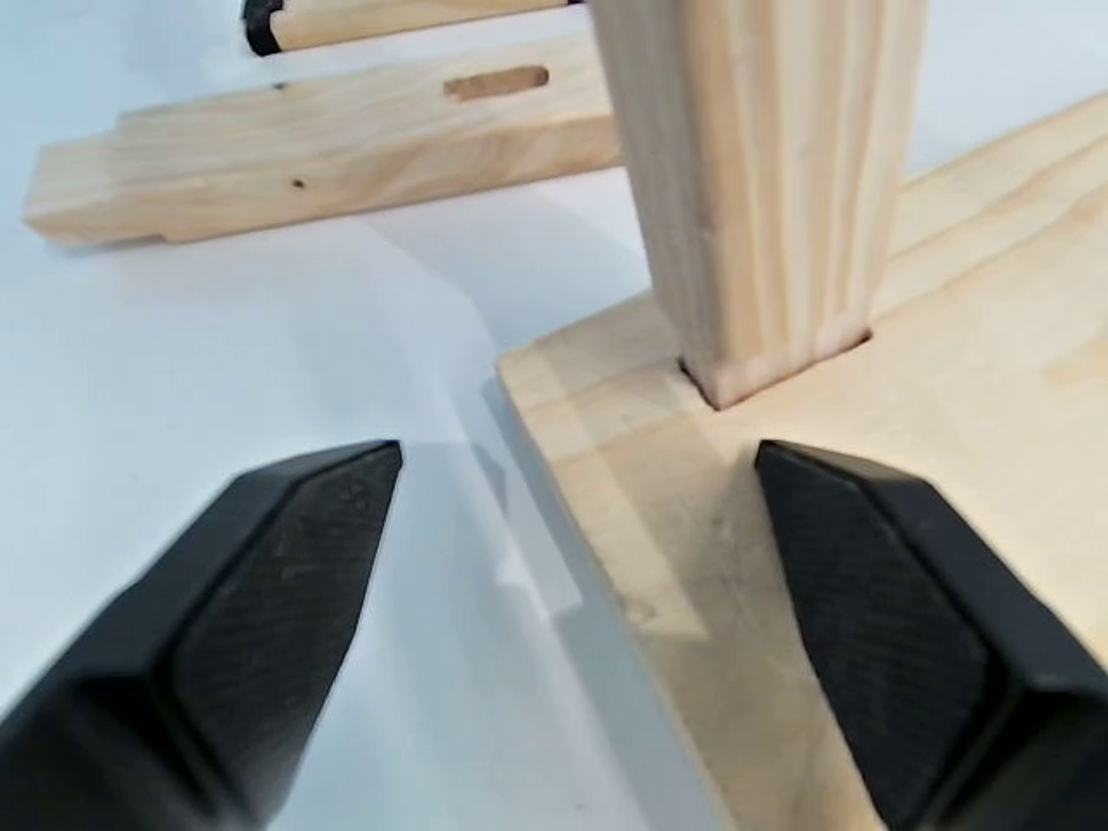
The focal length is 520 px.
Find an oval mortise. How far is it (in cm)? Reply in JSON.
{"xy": [521, 78], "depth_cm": 15.7}
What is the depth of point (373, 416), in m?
0.127
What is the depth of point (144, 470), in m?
0.121
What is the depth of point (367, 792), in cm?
9.2
